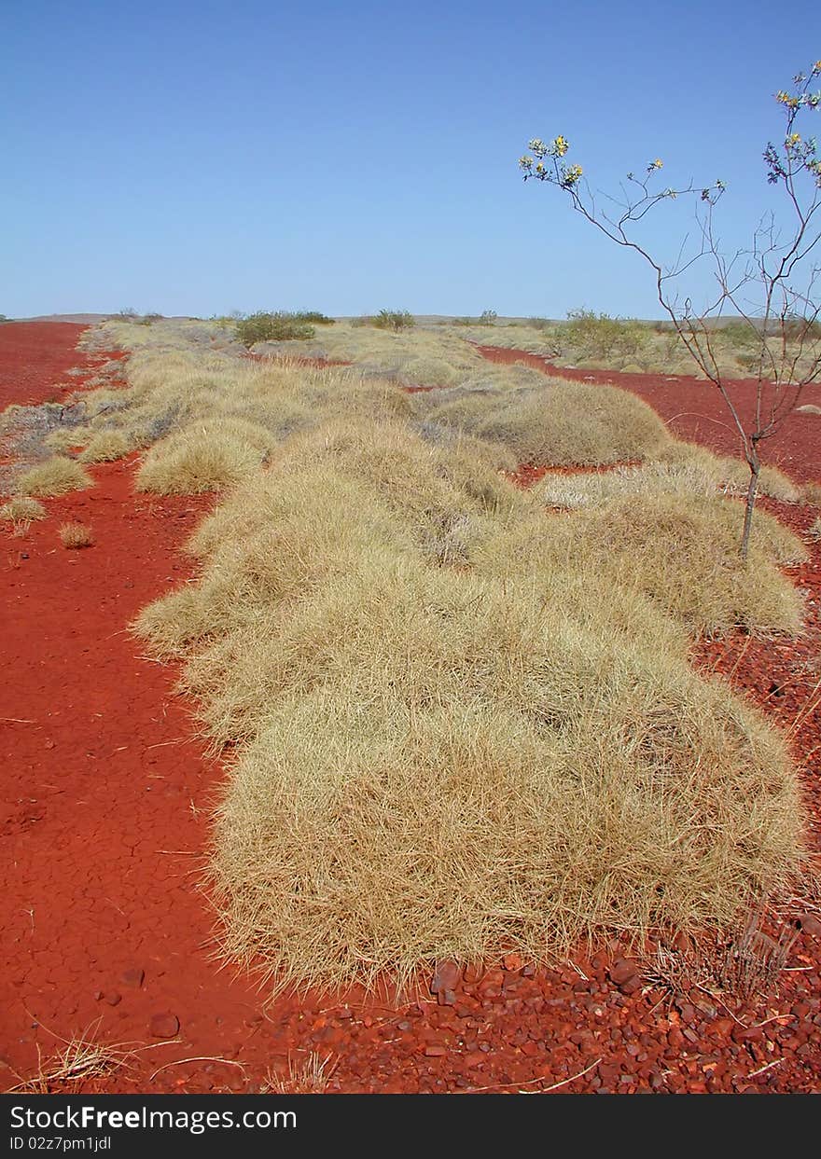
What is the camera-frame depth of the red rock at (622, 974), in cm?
281.4
